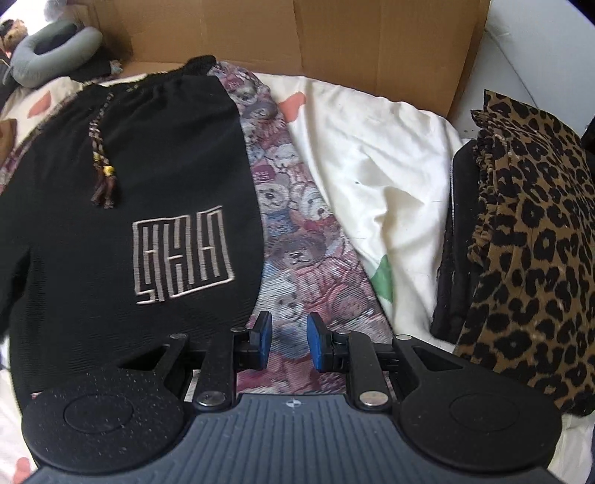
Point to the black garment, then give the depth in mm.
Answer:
(123,209), 227 mm

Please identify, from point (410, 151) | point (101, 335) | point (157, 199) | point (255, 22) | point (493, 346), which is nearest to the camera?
point (493, 346)

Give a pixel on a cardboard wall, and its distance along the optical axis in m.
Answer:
[335,44], 0.307 m

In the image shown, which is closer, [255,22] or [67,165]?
[67,165]

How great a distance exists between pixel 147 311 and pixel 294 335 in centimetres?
11.2

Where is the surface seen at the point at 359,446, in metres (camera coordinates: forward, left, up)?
(0.041, -0.012, -0.038)

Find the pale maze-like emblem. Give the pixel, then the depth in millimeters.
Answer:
(182, 257), 204 millimeters

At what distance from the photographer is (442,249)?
0.21m

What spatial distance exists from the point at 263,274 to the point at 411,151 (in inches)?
7.79

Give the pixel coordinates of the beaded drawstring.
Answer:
(104, 175)

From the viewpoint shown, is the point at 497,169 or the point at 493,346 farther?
the point at 497,169

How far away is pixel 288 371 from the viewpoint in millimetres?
161

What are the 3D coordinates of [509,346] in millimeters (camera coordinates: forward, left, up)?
(134, -142, -67)

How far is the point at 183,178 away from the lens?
246 millimetres

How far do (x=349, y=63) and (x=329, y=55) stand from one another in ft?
0.11

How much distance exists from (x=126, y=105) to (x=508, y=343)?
1.661ft

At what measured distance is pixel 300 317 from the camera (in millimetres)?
180

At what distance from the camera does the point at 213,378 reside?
0.06m

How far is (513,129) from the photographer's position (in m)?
0.19

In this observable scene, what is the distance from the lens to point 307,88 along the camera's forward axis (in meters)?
0.33

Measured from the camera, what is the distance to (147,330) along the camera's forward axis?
173 mm
